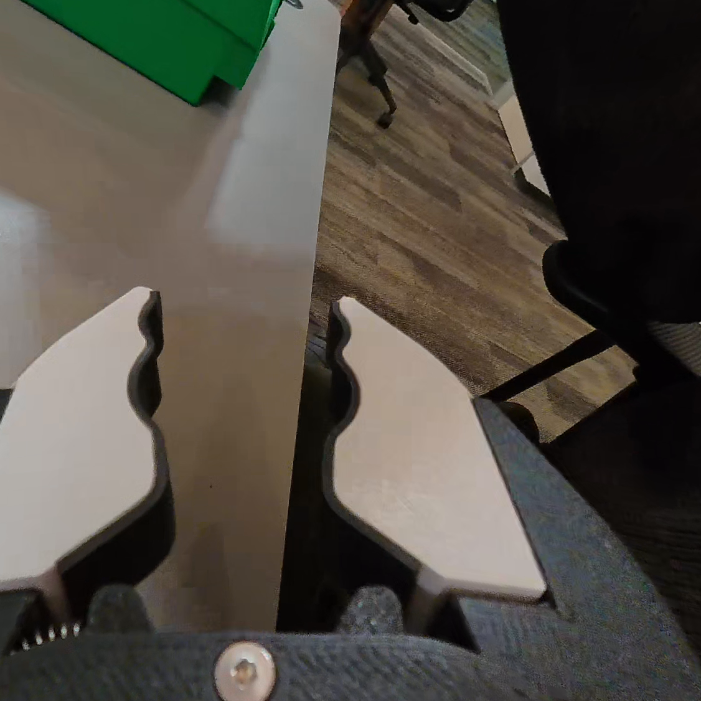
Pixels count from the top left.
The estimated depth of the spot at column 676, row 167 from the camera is 349 millimeters.
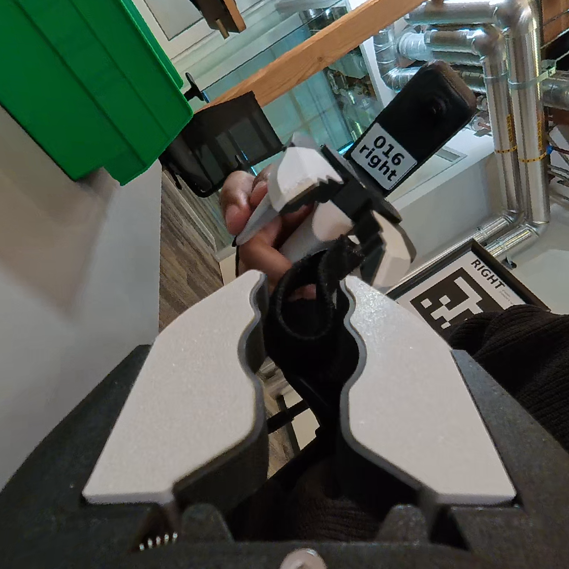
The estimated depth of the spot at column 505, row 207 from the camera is 3164 millimeters.
